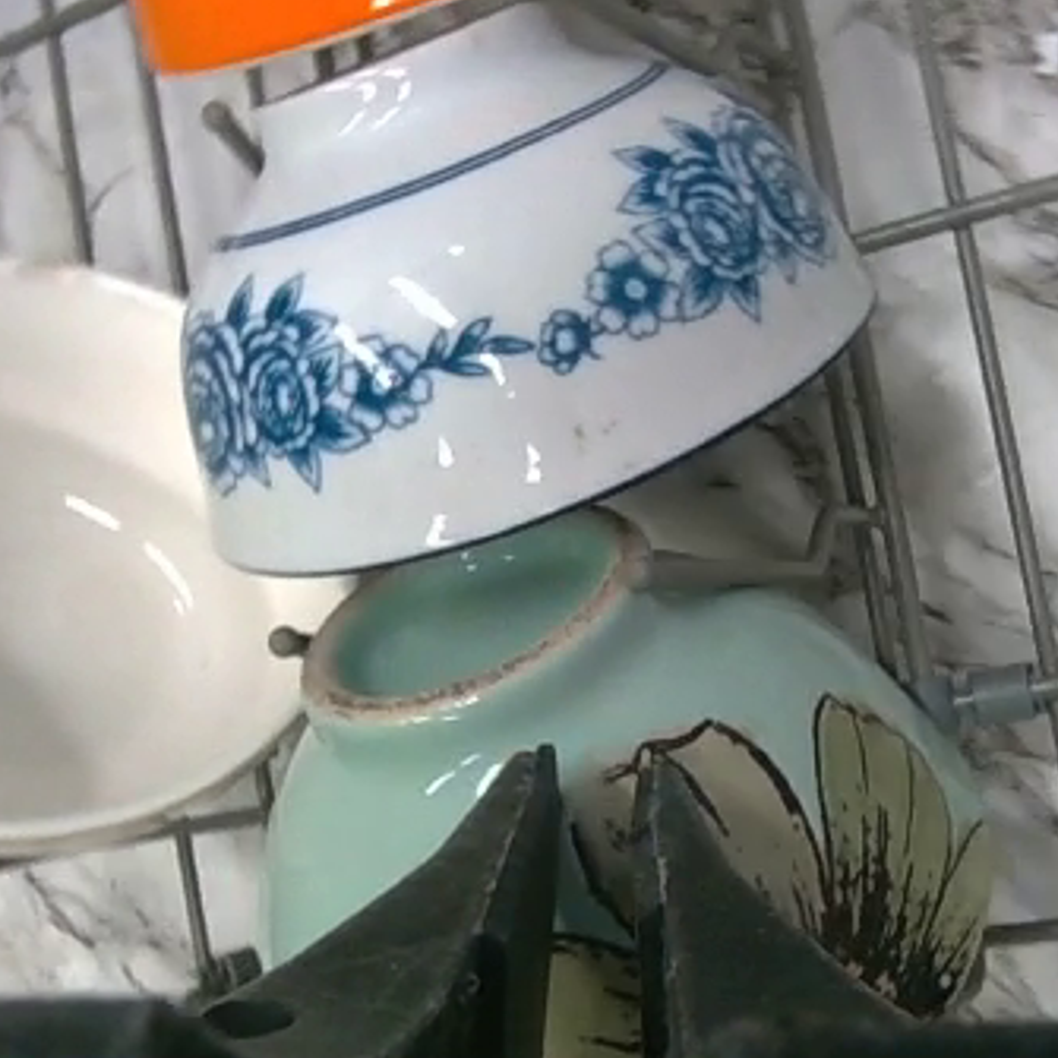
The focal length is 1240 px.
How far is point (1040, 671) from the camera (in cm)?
25.5
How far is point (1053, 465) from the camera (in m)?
0.255
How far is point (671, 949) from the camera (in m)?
0.089
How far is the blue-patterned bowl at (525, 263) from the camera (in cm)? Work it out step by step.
True size ≈ 6.9 cm
Edge pixels: (396, 57), (579, 504)
Apparent size = √((579 - 396)² + (504 - 57)²) = 483 px
Depth = focal length · true size / apparent size = 1240 · 6.9 / 483 = 17.7 cm
